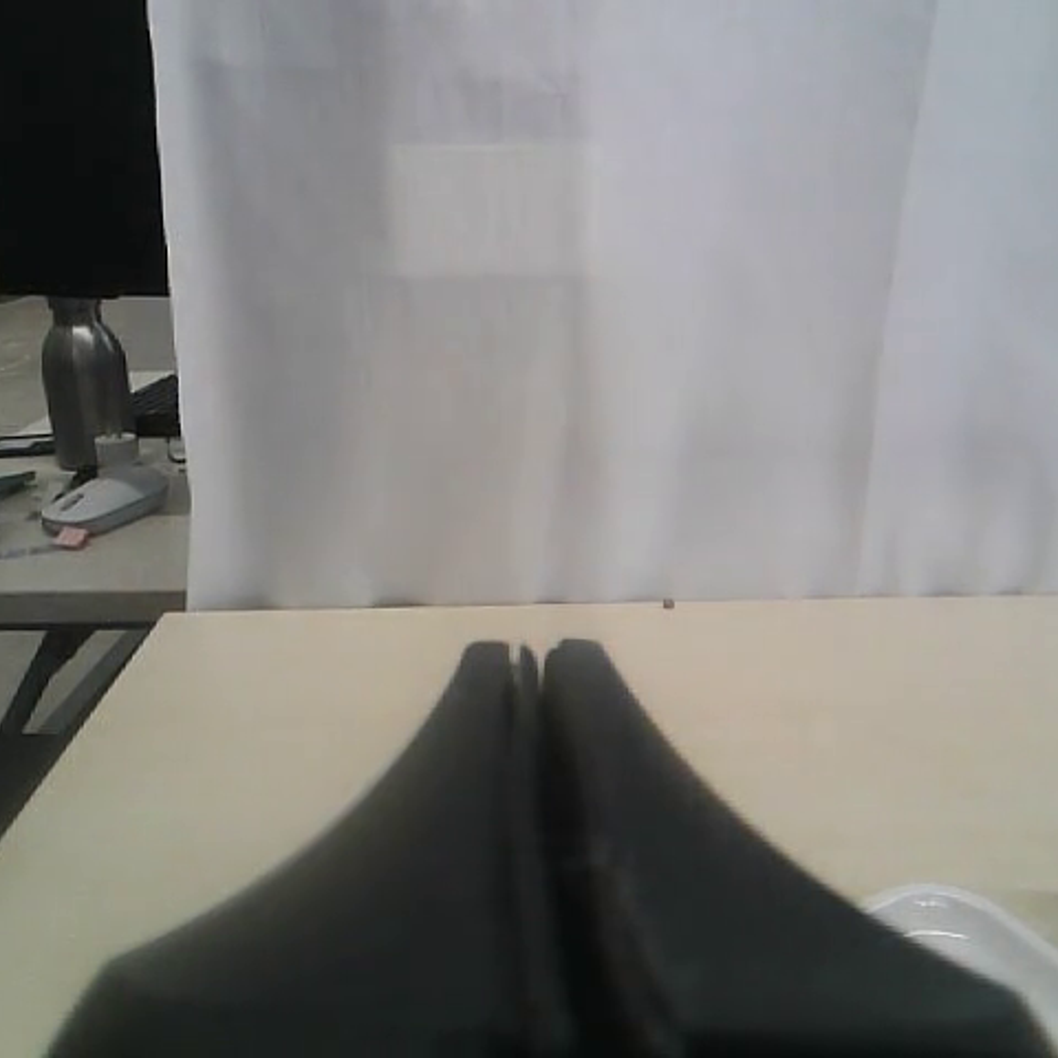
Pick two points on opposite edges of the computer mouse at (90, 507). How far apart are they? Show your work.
True size ≈ 12.3 cm
Endpoints: (44, 527), (164, 476)
Apparent size = √((164 − 44)² + (527 − 476)²) = 130 px
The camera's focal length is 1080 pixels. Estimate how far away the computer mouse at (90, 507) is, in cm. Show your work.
Distance from the camera = focal length × true size ÷ apparent size = 1080 × 12.3 ÷ 130 = 102.2 cm
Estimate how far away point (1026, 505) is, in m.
0.694
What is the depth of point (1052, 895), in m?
0.456
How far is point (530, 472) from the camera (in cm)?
68.9
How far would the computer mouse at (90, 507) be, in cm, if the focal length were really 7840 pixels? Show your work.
Distance from the camera = focal length × true size ÷ apparent size = 7840 × 12.3 ÷ 130 = 741.8 cm
